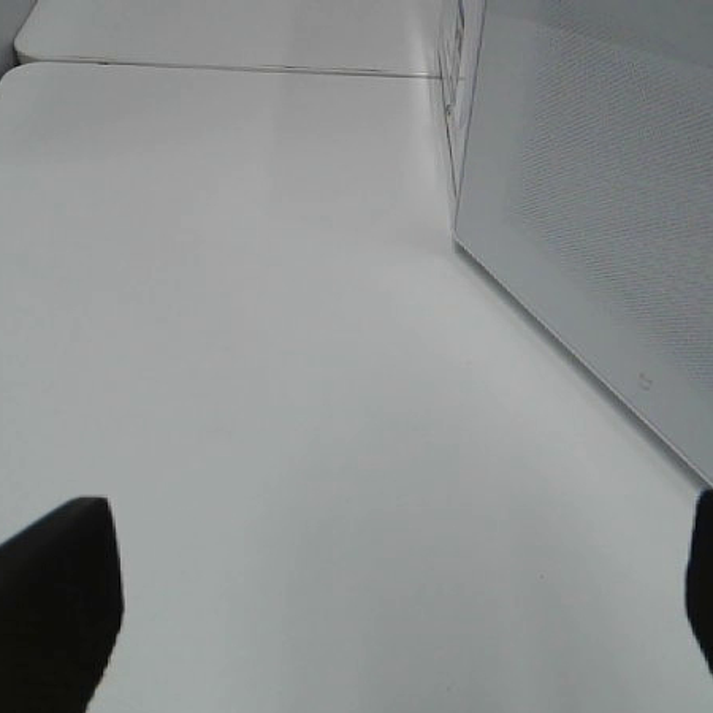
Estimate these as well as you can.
Is the white microwave at [685, 173] at a distance of less than 100mm from the tips of the gripper fingers?
Answer: no
